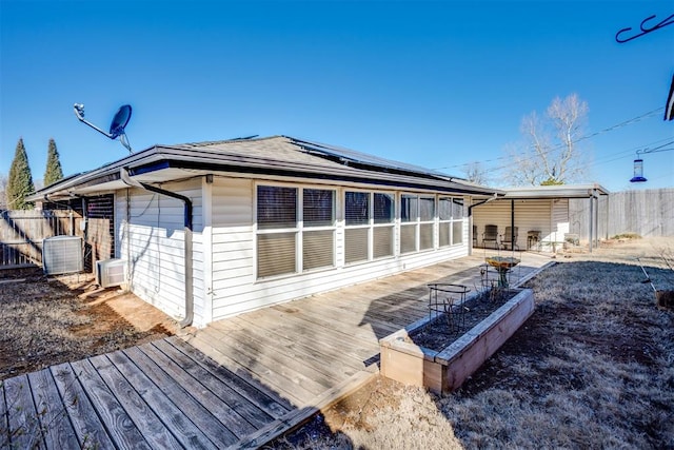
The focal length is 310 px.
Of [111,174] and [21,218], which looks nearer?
[111,174]

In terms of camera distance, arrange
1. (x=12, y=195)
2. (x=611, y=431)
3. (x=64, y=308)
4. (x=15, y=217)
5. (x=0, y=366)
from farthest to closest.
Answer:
(x=12, y=195), (x=15, y=217), (x=64, y=308), (x=0, y=366), (x=611, y=431)

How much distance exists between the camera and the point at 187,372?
2887 millimetres

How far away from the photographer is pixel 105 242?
24.4 ft

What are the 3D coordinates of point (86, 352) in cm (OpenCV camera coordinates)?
(-271, 138, 341)

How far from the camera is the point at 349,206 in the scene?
235 inches

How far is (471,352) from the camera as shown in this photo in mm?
2797

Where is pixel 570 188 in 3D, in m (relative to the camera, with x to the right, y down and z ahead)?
(7.48, -1.18, 10.08)

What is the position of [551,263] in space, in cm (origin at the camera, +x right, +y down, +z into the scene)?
(599, 109, 877)

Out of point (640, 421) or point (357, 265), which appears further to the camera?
point (357, 265)

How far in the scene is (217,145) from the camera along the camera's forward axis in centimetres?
470

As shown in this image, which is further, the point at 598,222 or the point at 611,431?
the point at 598,222

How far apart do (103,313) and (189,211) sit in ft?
7.81

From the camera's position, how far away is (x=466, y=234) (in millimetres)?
10242

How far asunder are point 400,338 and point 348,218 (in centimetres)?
328

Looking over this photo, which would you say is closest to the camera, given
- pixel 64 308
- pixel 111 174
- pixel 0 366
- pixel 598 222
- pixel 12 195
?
pixel 0 366

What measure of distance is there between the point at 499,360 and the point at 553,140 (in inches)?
880

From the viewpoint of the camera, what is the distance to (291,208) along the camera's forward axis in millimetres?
4922

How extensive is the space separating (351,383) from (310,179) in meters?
2.98

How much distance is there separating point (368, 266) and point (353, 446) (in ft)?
14.9

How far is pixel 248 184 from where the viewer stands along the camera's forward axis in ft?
14.4

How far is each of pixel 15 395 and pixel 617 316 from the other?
674cm

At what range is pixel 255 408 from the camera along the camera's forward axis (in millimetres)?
2334
